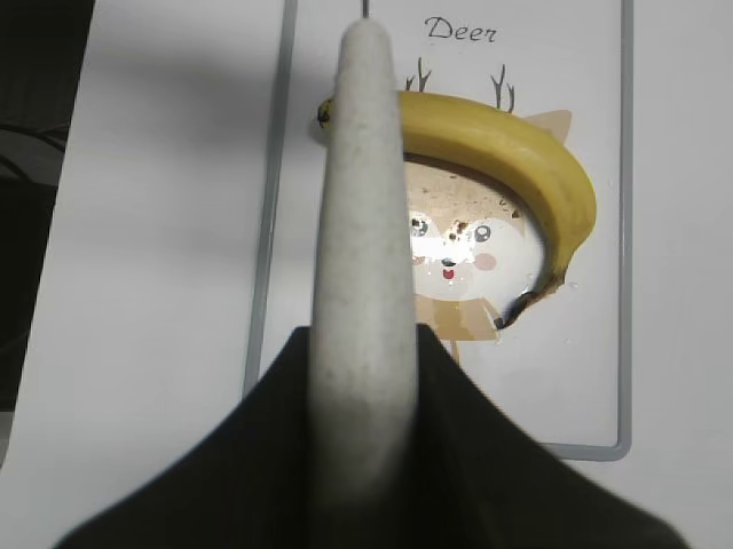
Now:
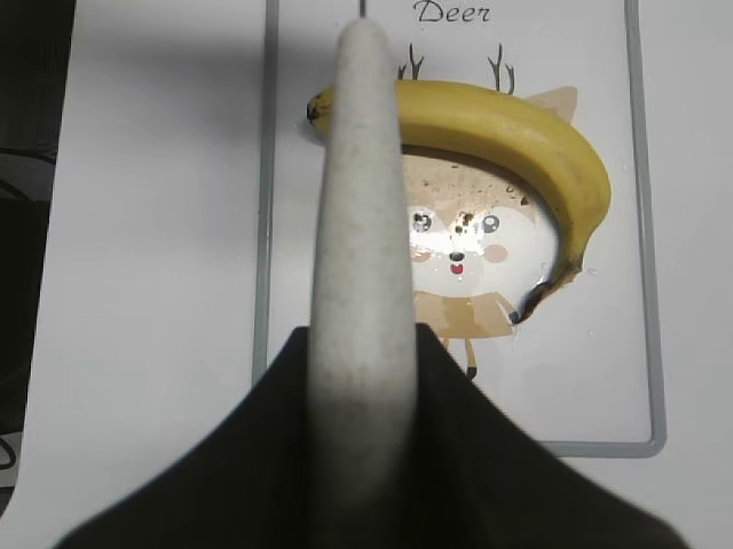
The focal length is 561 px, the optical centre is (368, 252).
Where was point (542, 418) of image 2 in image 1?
[519, 418]
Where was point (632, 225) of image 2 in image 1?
[614, 244]
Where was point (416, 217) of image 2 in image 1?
[413, 222]
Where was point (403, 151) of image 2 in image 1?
[406, 158]
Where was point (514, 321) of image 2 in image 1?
[499, 327]
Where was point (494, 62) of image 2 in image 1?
[496, 81]
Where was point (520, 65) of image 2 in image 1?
[520, 86]
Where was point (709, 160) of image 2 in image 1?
[688, 188]
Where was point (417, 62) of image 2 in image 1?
[424, 75]
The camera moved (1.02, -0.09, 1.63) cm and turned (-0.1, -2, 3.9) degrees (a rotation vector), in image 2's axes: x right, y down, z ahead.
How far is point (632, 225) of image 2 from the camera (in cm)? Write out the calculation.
Match in image 1: (614, 244)
Lens distortion: small
Corrected for the turn = (614, 244) rotated by (0.1, 2, -3.9) degrees = (637, 225)
Parallax in x = 637 - 632 = 5 px, too small to triangulate
Depth by eye: about 31.7 cm
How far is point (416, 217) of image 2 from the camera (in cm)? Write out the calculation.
Match in image 1: (413, 222)
Lens distortion: small
Corrected for the turn = (413, 222) rotated by (0.1, 2, -3.9) degrees = (431, 217)
Parallax in x = 431 - 416 = 15 px
Pixels from centre = 431 - 368 = 63 px
Depth = (focal length * move right - pixels from centre * move ahead) / parallax = (561 * 1.02 - 63 * 1.63) / 15 = (572.22 - 102.69) / 15 = 469.53 / 15 = 31.3 cm
